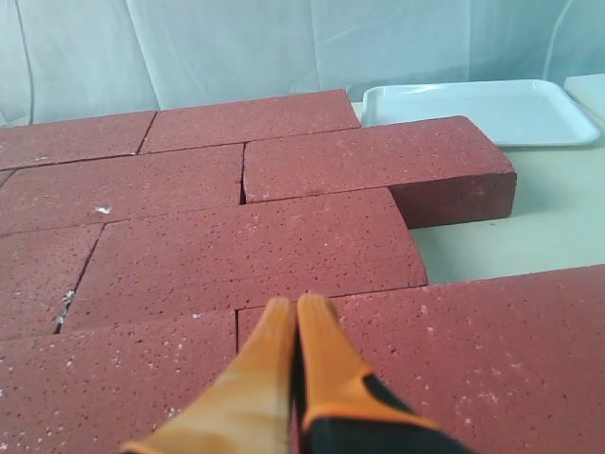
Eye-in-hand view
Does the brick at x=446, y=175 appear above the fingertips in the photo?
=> Yes.
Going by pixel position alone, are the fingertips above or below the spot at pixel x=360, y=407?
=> Above.
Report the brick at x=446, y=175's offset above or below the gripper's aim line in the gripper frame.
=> Down by 42 mm.
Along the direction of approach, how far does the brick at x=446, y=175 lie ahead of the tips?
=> About 280 mm.
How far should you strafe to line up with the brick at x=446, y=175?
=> Right by 128 mm.
